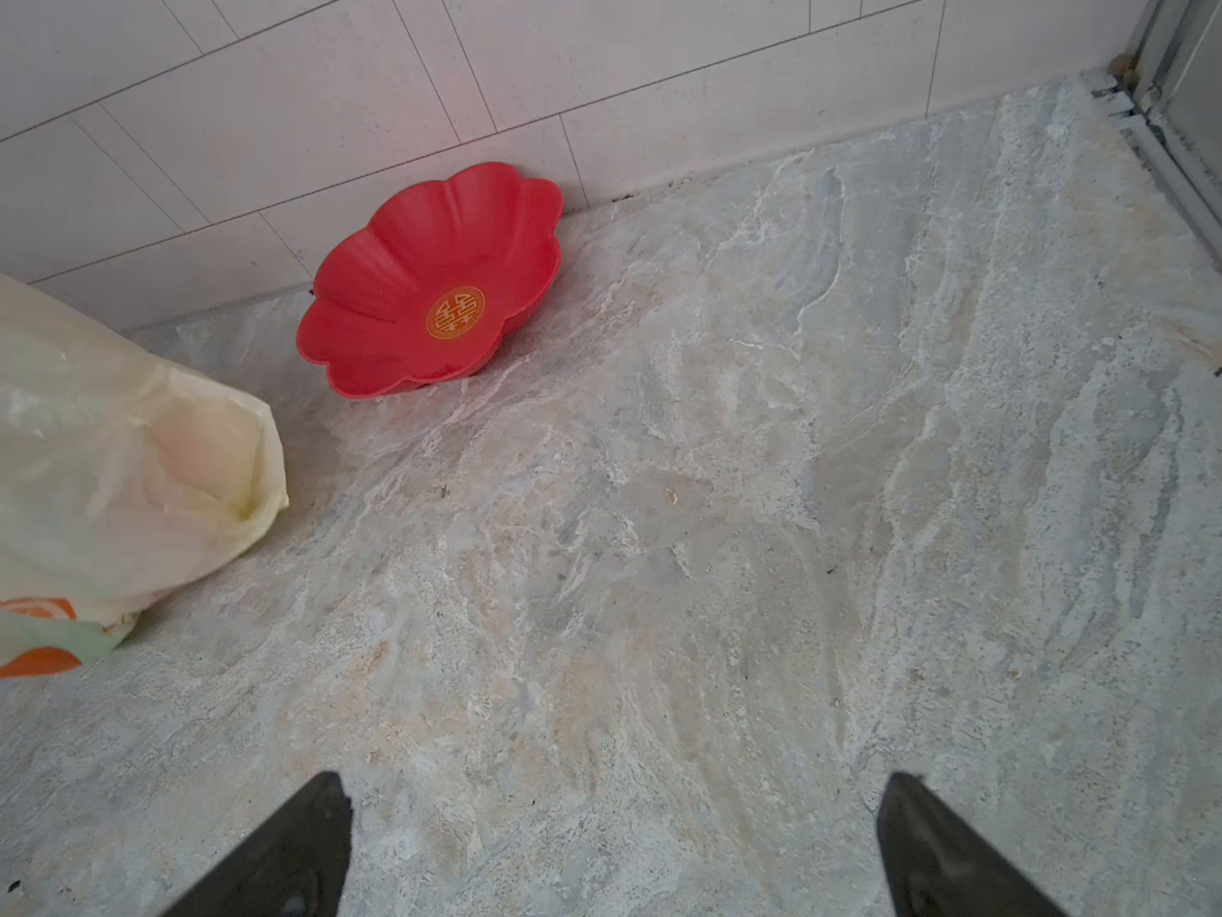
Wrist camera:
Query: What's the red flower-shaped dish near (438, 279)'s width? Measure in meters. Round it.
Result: 0.24
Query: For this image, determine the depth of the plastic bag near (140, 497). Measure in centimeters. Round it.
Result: 39
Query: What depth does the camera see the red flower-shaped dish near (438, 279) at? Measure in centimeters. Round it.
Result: 56
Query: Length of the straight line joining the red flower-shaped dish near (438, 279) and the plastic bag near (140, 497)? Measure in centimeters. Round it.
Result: 30
